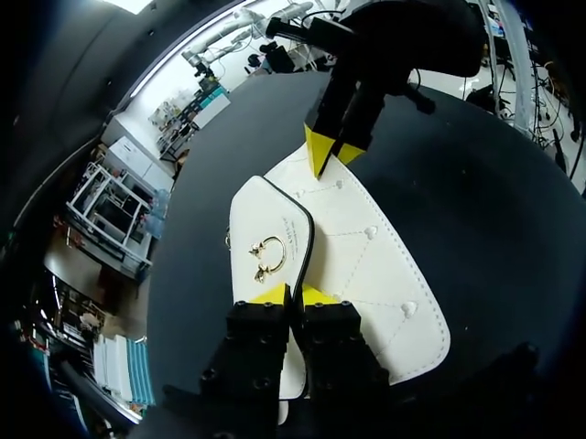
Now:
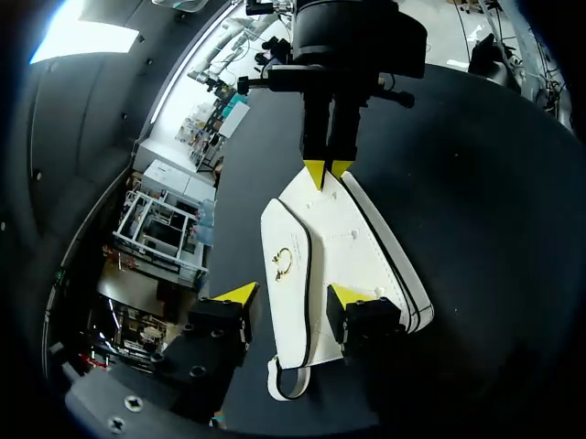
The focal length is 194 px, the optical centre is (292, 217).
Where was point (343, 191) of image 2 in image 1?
[354, 180]
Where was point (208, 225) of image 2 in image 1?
[159, 216]
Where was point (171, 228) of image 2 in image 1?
[123, 212]
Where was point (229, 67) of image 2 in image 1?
[222, 59]
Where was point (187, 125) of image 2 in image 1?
[163, 109]
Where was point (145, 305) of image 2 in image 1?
[86, 289]
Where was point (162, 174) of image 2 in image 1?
[126, 153]
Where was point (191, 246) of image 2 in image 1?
[139, 235]
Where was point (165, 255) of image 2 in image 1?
[112, 239]
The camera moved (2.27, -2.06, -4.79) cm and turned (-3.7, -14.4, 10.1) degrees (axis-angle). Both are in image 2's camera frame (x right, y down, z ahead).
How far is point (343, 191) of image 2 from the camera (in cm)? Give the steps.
Match in image 1: (354, 180)
Lens distortion: small
Without the rotation = (354, 180) rotated by (3.7, 14.4, -10.1) degrees = (405, 145)
Disparity in x = 405 - 343 = 62 px
Pixels from centre = 405 - 292 = 113 px
Depth = (focal length * move right - pixels from centre * move ahead) / disparity = (194 * 2.27 - 113 * (-4.79)) / 62 = (440.38 - (-541.27)) / 62 = 981.65 / 62 = 15.8 cm
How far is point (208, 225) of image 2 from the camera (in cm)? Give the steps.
Match in image 1: (159, 216)
Lens distortion: too large to triangulate
Depth by eye ≈ 321.3 cm
